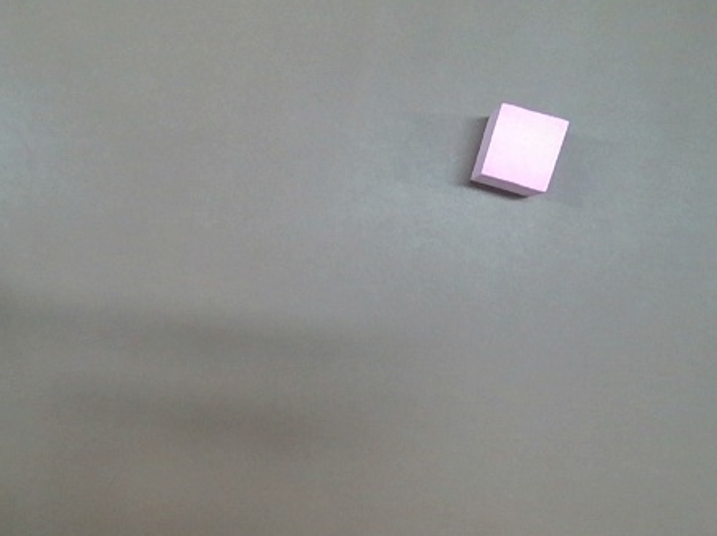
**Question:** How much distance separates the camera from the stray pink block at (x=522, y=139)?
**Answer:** Roughly 54 cm

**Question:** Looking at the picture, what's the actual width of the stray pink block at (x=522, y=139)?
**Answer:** Roughly 6 cm

